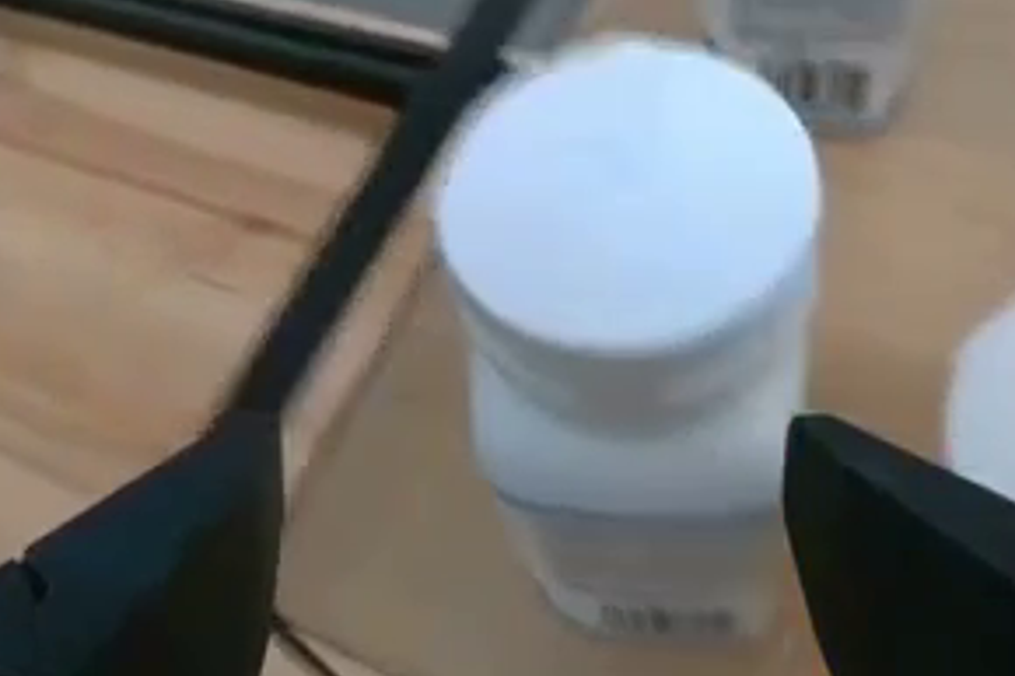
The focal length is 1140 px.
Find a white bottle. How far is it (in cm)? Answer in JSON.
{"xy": [631, 190], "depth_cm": 11.6}
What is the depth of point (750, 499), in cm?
12.5
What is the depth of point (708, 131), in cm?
11.7
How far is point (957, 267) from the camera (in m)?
0.193
